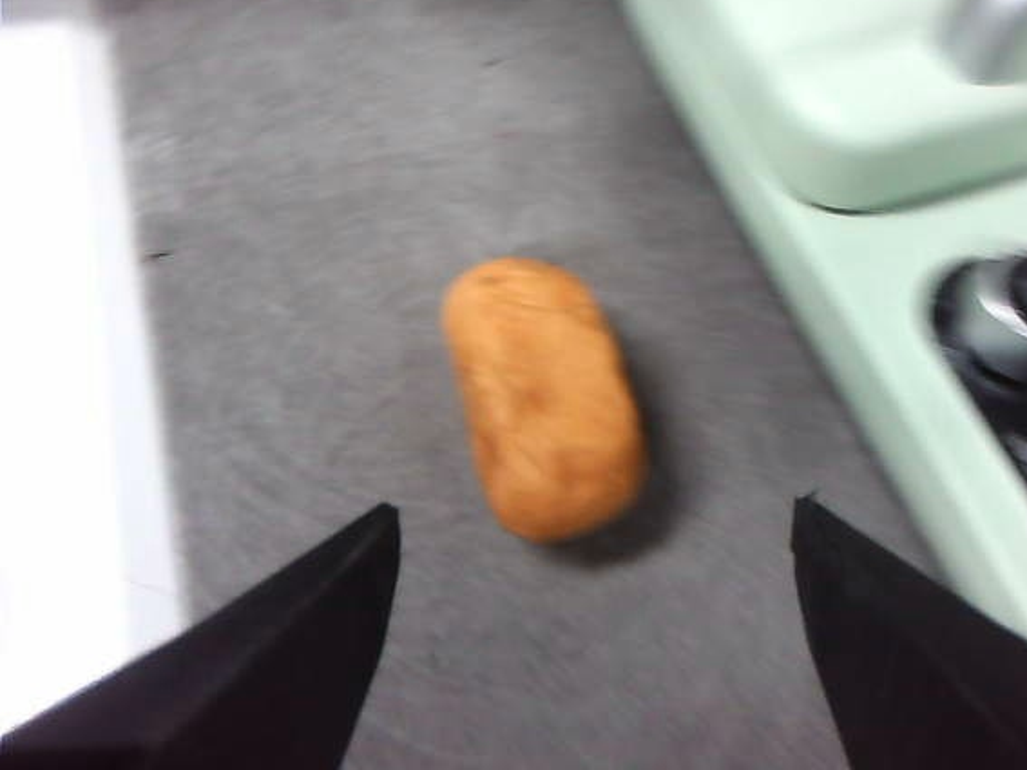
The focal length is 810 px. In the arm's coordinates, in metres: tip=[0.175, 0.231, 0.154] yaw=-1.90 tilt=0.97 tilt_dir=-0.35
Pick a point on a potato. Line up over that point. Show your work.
Potato: at (546, 395)
Going straight down, the gripper lands at: (577, 699)
Error right in the image ≈ -0.011 m
Error up in the image ≈ 0.070 m
Image right, in the arm's axes = (cos(yaw), sin(yaw)) = (cos(-1.90), sin(-1.90)) = (-0.323, -0.946)
Image up, in the arm's axes = (-sin(yaw), cos(yaw)) = (0.946, -0.323)
Move = error right × image right + error up × image up = -0.011 × (-0.323, -0.946) + 0.070 × (0.946, -0.323) = (0.070, -0.012) m
New position = tip + move = (0.175, 0.231) + (0.070, -0.012) = (0.245, 0.219) m
Length of the move = √(0.070² + (-0.012)²) = 0.071 m
Already lined up (within 0.02 m)? 0.071 ≥ 0.02, so no
